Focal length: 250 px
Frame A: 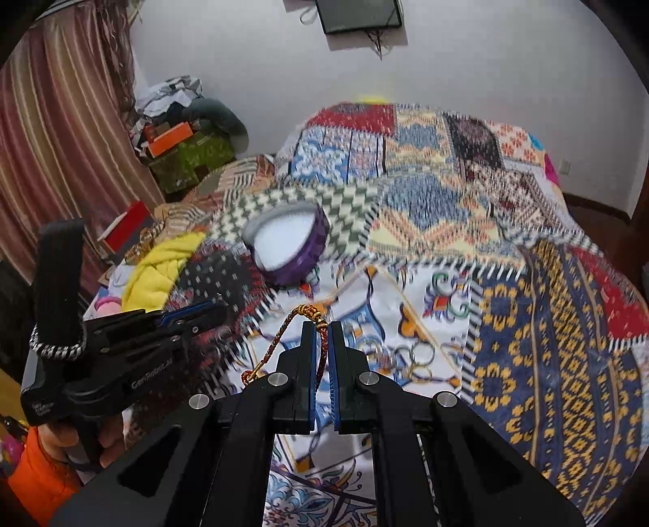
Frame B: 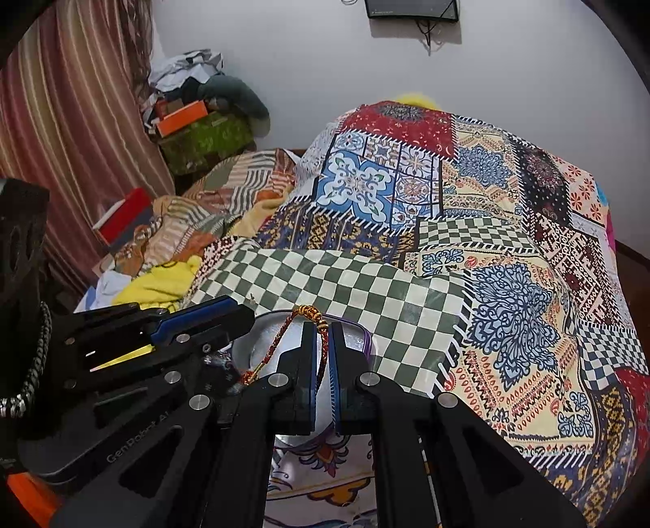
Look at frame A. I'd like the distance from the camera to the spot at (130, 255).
About 27.6 in.
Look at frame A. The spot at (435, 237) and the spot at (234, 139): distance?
Straight line: 67.6 in.
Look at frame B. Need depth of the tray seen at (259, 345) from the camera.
The camera is 7.1 in from the tray seen at (259, 345).
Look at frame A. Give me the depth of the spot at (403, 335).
Close to 7.8 in.
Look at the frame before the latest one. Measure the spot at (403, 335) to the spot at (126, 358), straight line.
8.0 in or so.
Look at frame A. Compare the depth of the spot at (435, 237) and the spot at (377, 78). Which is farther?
It's the spot at (377, 78).
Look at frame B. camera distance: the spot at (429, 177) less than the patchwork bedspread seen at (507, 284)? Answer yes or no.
No.
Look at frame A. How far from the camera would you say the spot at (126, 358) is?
It's about 3.9 in away.
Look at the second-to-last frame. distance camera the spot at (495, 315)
6.8 in or so.
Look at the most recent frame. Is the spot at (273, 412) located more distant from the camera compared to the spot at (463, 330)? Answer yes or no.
No.
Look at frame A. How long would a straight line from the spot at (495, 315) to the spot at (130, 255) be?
Close to 38.0 in.
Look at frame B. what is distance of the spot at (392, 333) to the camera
Looks like 6.8 in.
